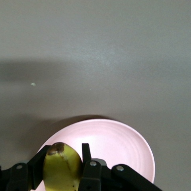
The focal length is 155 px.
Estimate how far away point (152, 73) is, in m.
0.24
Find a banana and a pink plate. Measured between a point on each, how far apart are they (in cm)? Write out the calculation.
Banana: at (63, 166), depth ≈ 12.0 cm
Pink plate: at (114, 149), depth ≈ 24.0 cm
Gap across the image ≈ 7.6 cm
Depth gap = 24.0 - 12.0 = 12.0 cm
Straight-line distance = √(gap across the image² + depth gap²) = √(7.6² + 12.0²) = 14.2 cm
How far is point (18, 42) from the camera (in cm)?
20.7
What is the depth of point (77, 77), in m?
0.22
